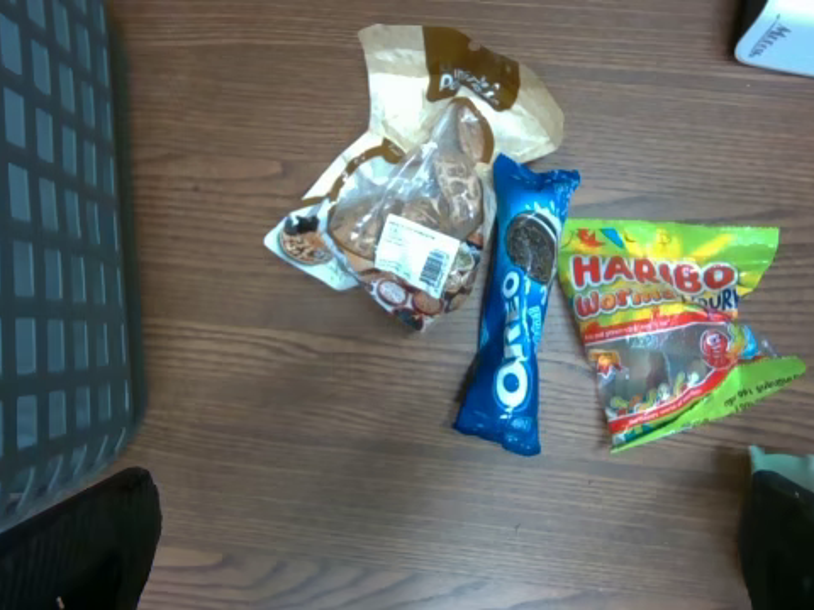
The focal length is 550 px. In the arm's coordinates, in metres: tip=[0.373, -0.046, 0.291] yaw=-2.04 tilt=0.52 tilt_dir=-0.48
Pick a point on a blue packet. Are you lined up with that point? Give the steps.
Blue packet: pixel (497, 415)
Spot straight below the gripper: (436, 382)
Gap right in the picture ≈ 0.039 m
Gap up in the picture ≈ -0.018 m
Picture right, in the arm's axes = (cos(yaw), sin(yaw)) = (cos(-2.04), sin(-2.04)) = (-0.452, -0.892)
Picture up, in the arm's axes = (-sin(yaw), cos(yaw)) = (0.892, -0.452)
Move = gap right × picture right + gap up × picture up = 0.039 × (-0.452, -0.892) + (-0.018) × (0.892, -0.452) = (-0.034, -0.027) m
New position = tip + move = (0.373, -0.046) + (-0.034, -0.027) = (0.339, -0.073) m
Length of the move = √((-0.034)² + (-0.027)²) = 0.043 m
Lined up (within 0.02 m)? 0.043 ≥ 0.02, so no
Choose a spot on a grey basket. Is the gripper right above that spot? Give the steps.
Grey basket: pixel (19, 358)
Spot straight below the gripper: (436, 382)
Gap right in the picture ≈ -0.192 m
Gap up in the picture ≈ 0.019 m
Picture right, in the arm's axes = (cos(yaw), sin(yaw)) = (cos(-2.04), sin(-2.04)) = (-0.452, -0.892)
Picture up, in the arm's axes = (-sin(yaw), cos(yaw)) = (0.892, -0.452)
Move = gap right × picture right + gap up × picture up = -0.192 × (-0.452, -0.892) + 0.019 × (0.892, -0.452) = (0.104, 0.163) m
New position = tip + move = (0.373, -0.046) + (0.104, 0.163) = (0.477, 0.117) m
Length of the move = √(0.104² + 0.163²) = 0.193 m
Lined up (within 0.02 m)? 0.193 ≥ 0.02, so no
